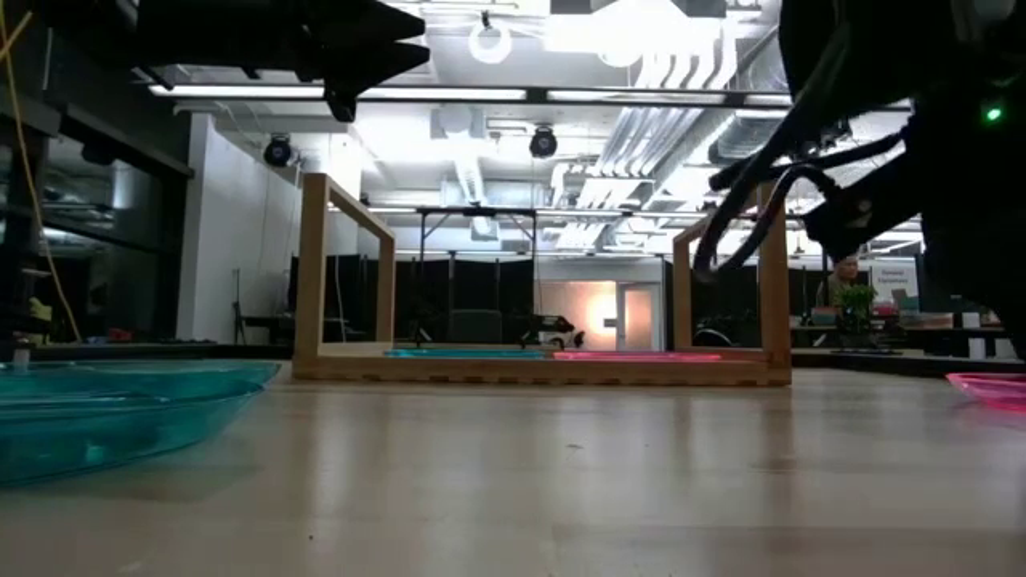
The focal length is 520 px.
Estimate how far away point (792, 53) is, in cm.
21.0
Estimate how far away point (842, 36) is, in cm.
19.4
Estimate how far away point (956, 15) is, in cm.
17.4
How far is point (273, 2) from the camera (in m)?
0.338
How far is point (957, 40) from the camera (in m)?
0.184
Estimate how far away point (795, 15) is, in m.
0.207
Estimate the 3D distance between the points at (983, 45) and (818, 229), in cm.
9.3
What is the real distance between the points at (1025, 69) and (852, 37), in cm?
8.8
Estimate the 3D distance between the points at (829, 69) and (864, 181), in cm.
8.6
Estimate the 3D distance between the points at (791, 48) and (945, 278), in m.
0.106
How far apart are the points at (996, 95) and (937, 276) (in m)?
0.091
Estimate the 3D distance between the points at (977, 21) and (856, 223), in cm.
9.2
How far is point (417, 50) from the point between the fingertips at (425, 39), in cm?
1.7
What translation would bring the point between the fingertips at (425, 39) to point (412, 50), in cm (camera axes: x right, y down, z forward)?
-1.3, 0.3, 1.4
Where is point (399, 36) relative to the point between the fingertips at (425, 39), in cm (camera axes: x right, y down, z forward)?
-1.6, 0.7, -2.0
